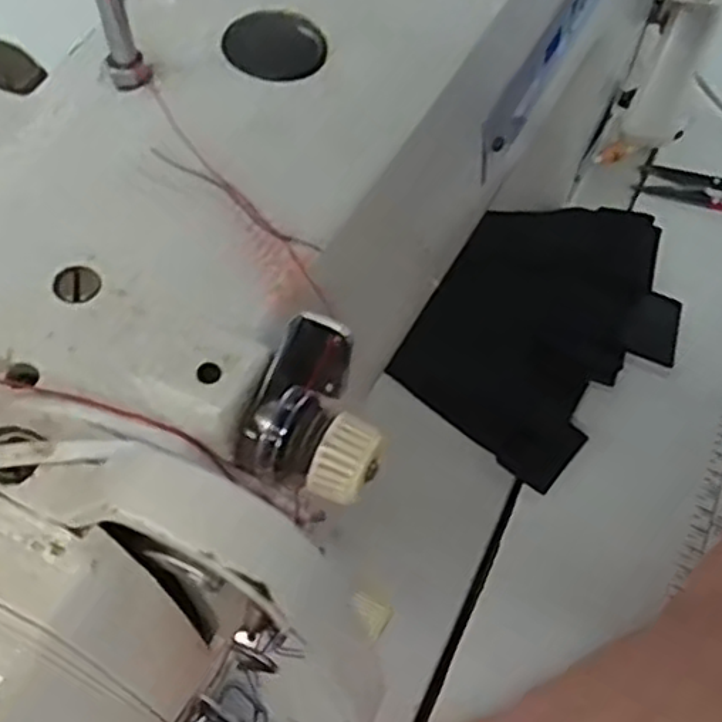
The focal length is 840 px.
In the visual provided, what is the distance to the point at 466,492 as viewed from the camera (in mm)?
362

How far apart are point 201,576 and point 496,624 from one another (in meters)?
0.223

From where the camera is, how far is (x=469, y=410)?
1.235ft

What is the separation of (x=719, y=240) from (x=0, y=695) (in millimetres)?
430

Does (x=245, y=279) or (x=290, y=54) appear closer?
(x=245, y=279)

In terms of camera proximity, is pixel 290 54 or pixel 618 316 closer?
pixel 290 54

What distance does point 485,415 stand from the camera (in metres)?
0.374

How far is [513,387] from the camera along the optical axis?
37.4 cm

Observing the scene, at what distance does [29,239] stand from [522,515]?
10.30 inches

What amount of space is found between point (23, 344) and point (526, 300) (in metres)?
0.279

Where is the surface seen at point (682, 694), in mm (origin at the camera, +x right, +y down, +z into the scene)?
(99, 102, 251)

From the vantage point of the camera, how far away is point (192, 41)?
0.175m

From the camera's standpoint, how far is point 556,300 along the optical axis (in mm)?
380

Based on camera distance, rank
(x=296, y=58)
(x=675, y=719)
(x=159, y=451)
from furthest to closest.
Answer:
(x=675, y=719) > (x=296, y=58) > (x=159, y=451)

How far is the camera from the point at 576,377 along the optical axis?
374 millimetres

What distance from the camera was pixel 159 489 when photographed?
0.130m

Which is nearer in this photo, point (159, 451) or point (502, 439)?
point (159, 451)

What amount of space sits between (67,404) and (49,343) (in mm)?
12

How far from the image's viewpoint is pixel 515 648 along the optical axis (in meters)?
0.327

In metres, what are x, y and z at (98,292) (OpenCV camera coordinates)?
(-0.043, -0.011, 0.141)

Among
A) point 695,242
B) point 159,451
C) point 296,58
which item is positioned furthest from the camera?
point 695,242

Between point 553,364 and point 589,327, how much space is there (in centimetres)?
2.3

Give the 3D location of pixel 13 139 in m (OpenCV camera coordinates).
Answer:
(-0.066, -0.042, 0.163)
